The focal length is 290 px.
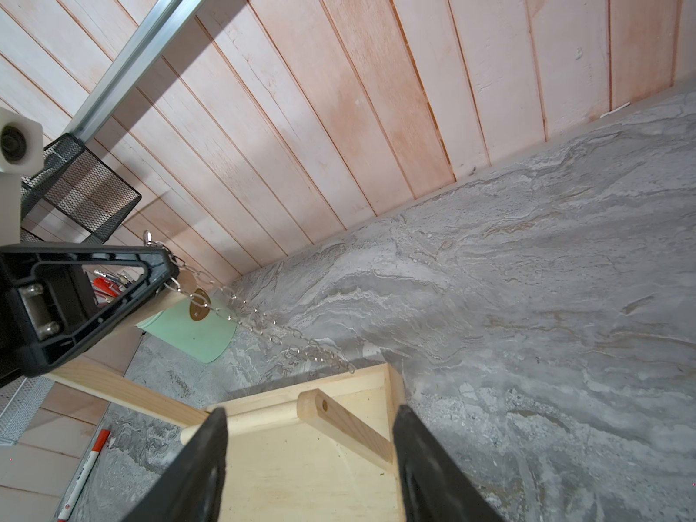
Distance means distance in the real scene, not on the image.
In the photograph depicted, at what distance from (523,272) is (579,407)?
12.6 cm

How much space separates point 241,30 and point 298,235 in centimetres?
32.4

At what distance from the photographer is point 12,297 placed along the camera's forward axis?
133mm

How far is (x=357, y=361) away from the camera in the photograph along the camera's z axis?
0.374 metres

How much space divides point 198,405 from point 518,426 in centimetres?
47.0

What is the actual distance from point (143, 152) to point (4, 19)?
218 mm

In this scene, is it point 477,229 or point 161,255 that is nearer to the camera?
point 161,255

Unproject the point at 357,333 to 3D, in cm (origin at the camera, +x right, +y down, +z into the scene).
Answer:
(0.9, 9.1, 39.8)

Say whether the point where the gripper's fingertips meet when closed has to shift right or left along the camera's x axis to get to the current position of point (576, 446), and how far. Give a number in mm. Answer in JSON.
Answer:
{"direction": "right", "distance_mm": 178}

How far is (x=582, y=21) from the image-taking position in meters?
0.339

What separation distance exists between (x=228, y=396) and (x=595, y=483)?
439 millimetres

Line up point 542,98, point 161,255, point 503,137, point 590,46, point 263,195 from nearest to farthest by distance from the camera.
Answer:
point 161,255
point 590,46
point 542,98
point 503,137
point 263,195

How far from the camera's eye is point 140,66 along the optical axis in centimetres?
33.8

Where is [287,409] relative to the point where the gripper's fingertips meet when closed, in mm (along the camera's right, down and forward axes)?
(-32, 46, 104)

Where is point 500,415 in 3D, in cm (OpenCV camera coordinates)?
(13.0, 12.5, 27.3)

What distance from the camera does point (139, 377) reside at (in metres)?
0.646

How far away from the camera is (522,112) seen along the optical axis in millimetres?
403

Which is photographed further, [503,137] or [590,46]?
[503,137]

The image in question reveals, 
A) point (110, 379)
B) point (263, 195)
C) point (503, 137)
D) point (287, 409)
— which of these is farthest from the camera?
point (263, 195)

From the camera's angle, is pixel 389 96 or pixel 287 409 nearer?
pixel 287 409

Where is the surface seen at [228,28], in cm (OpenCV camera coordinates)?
(-15.3, -27.6, 35.0)

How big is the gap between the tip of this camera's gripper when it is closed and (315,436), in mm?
288

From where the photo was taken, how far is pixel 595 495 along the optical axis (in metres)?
0.224

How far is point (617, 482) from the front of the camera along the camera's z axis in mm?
223

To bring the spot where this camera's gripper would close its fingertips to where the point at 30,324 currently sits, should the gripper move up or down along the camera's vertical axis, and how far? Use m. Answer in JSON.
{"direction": "up", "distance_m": 0.018}

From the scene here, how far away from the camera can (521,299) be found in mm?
320

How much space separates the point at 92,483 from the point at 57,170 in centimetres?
55.0
